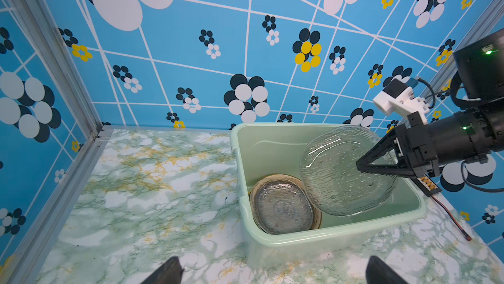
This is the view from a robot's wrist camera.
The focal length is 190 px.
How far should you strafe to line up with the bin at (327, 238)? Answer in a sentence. Centering the tool tip on the bin at (327, 238) calls for a sideways translation of 8.3 cm right.
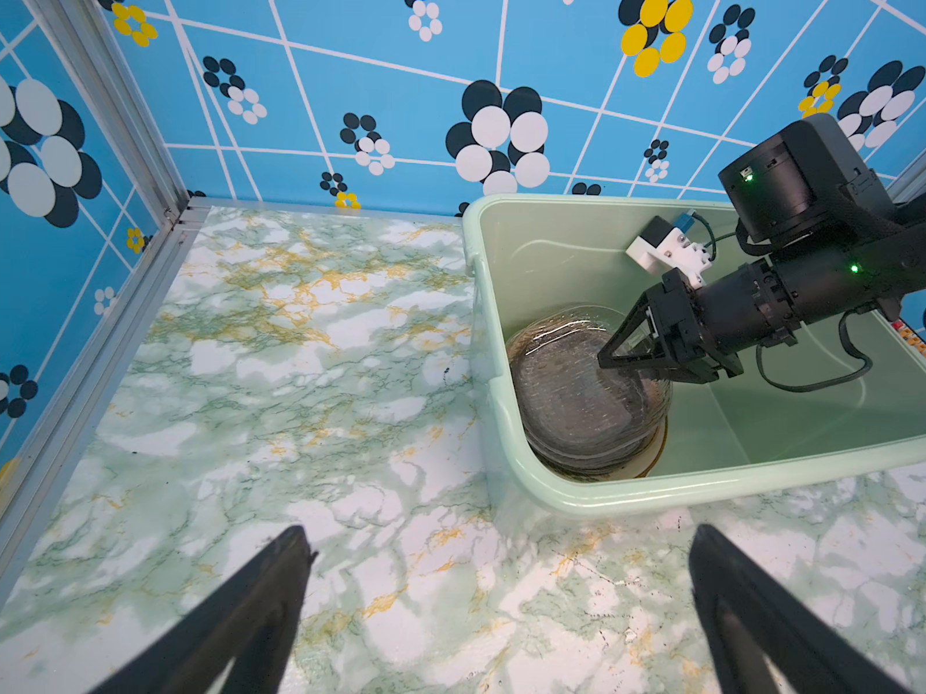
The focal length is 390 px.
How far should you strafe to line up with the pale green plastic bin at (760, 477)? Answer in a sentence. Centering the tool tip on the pale green plastic bin at (760, 477) calls for a sideways translation of 15.5 cm right.
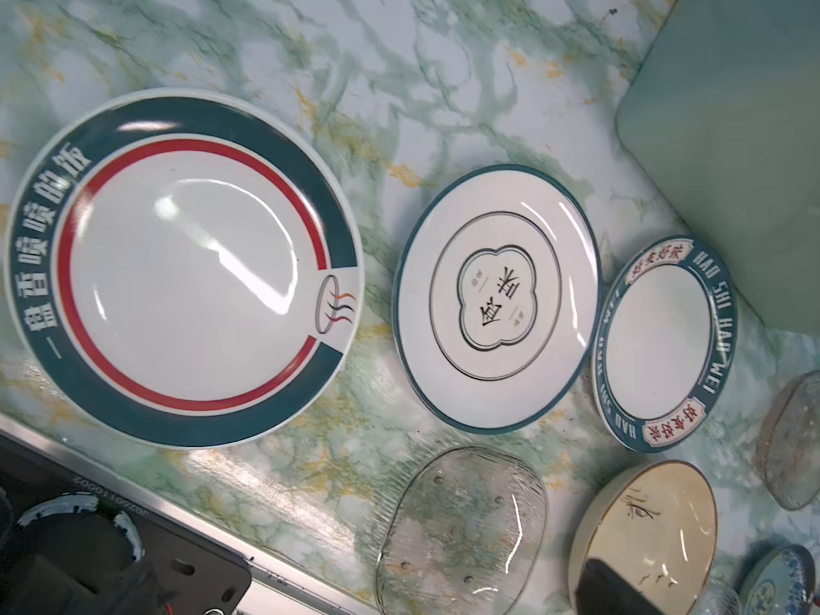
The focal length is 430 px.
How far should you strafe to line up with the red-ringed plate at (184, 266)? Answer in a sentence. Centering the tool tip on the red-ringed plate at (184, 266) calls for a sideways translation of 10.2 cm left.
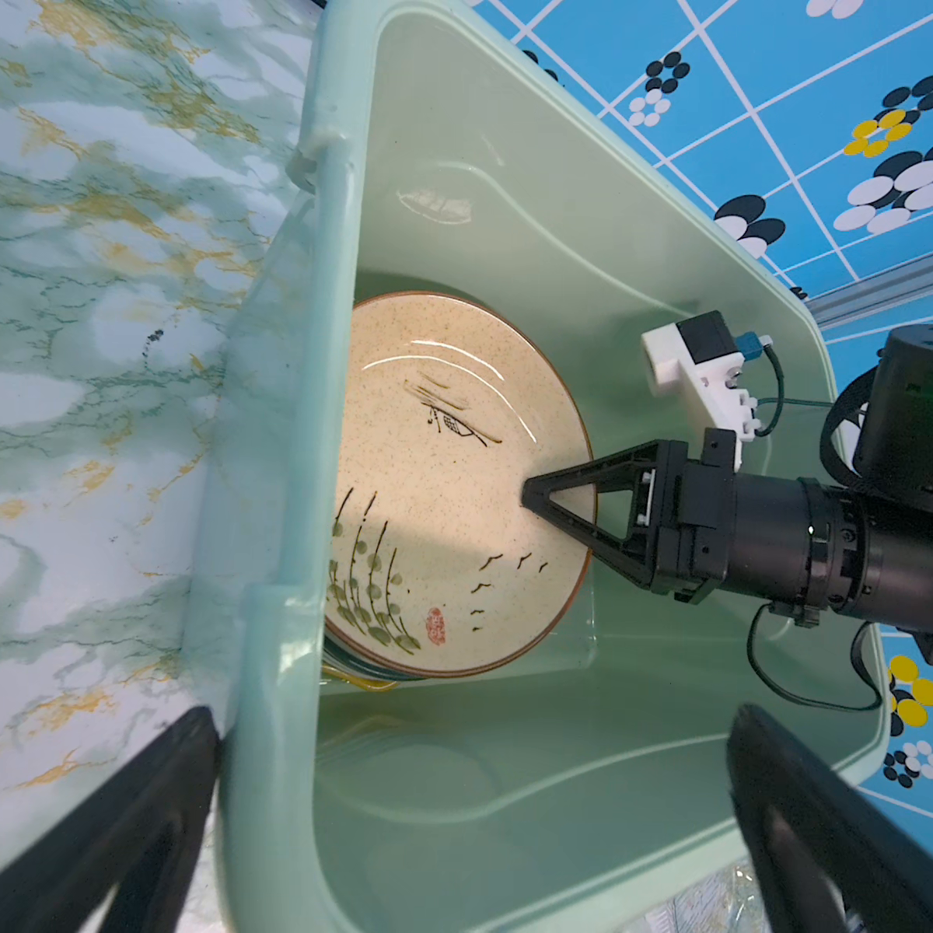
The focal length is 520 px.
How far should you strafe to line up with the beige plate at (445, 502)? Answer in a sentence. Centering the tool tip on the beige plate at (445, 502) calls for a sideways translation of 1.0 cm left.
